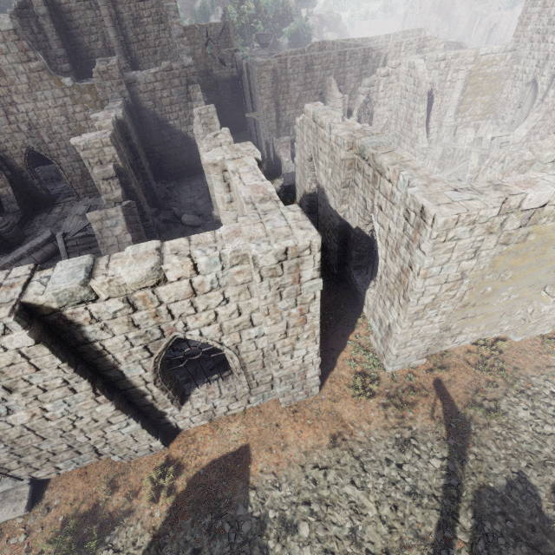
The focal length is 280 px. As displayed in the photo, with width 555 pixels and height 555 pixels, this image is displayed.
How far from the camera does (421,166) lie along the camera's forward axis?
707 centimetres

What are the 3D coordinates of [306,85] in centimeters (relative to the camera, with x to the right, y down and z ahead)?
(246, -1626, 2348)

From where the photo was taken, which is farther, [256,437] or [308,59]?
[308,59]

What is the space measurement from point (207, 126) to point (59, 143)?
36.5ft

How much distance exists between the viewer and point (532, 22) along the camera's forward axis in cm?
2044

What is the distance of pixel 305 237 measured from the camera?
4.85 metres

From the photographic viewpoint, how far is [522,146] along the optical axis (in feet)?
71.2

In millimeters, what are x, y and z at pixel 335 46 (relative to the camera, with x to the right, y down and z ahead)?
(5906, -23670, 28422)

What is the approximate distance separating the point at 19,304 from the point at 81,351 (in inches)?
59.7

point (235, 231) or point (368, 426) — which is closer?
point (235, 231)

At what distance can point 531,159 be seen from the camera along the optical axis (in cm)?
1110

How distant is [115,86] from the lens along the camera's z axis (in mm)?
17969

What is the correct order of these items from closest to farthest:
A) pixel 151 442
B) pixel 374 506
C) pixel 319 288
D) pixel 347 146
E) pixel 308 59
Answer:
pixel 319 288
pixel 374 506
pixel 151 442
pixel 347 146
pixel 308 59

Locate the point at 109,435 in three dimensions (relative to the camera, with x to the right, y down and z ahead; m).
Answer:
(-4.26, 4.02, 7.05)

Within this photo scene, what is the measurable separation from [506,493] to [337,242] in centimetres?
896

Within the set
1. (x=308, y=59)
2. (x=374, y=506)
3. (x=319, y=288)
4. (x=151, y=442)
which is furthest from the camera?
(x=308, y=59)

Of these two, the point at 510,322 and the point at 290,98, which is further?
the point at 290,98

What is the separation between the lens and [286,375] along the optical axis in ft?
25.0

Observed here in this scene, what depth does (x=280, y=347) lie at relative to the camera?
264 inches

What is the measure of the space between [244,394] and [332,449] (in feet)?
9.72

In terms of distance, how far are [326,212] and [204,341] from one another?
9.60 m

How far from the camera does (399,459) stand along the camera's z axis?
7590mm

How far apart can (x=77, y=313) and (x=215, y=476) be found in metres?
6.04
